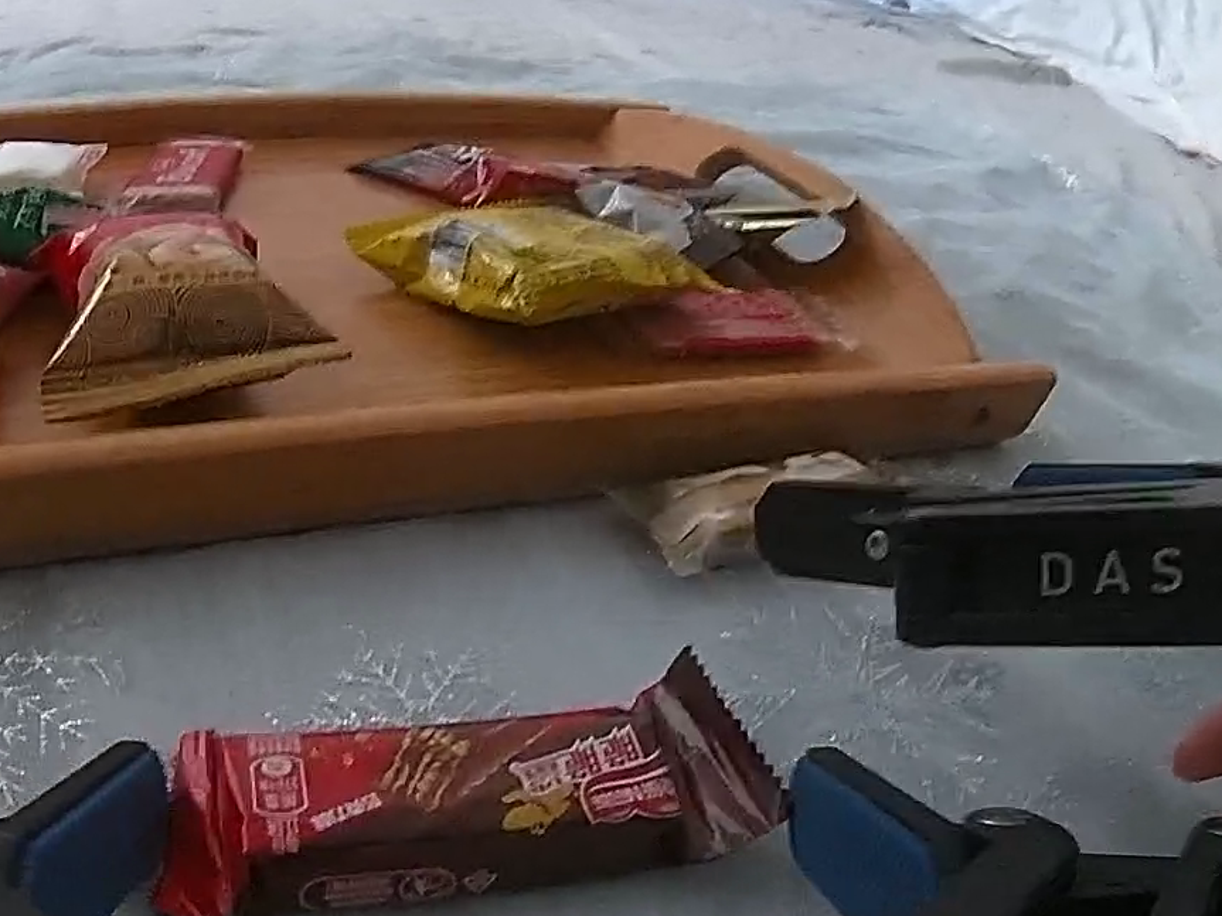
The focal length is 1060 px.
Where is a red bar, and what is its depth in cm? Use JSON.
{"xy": [467, 814], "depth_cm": 14.0}
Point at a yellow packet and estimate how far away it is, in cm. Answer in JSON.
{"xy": [538, 265], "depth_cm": 26.8}
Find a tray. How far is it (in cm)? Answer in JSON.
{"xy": [269, 517], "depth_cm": 20.9}
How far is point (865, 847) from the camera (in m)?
0.114
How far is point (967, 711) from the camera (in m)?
0.192
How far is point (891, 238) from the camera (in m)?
0.320
